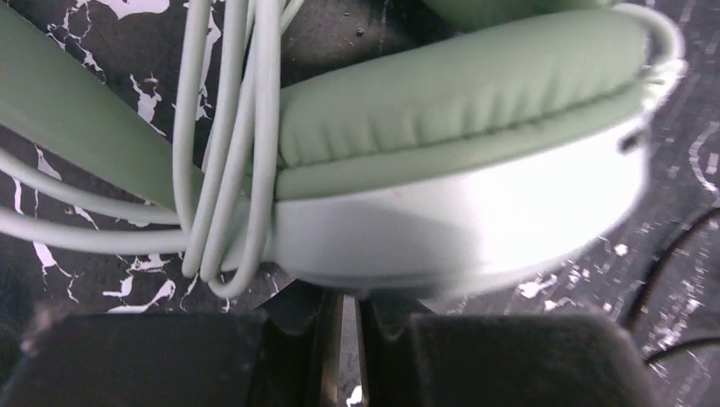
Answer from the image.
[INFO] pixel column 699, row 218 camera depth: 20.4 centimeters.
[INFO] distance camera to pixel column 391, row 80: 7.1 centimeters.
[INFO] camera-to-pixel column 537, row 240 distance: 7.2 centimeters.
[INFO] closer to camera (pixel column 464, row 389 vs pixel column 695, row 233): Pixel column 464, row 389.
[INFO] pixel column 529, row 295 depth (from camera): 19.6 centimeters.
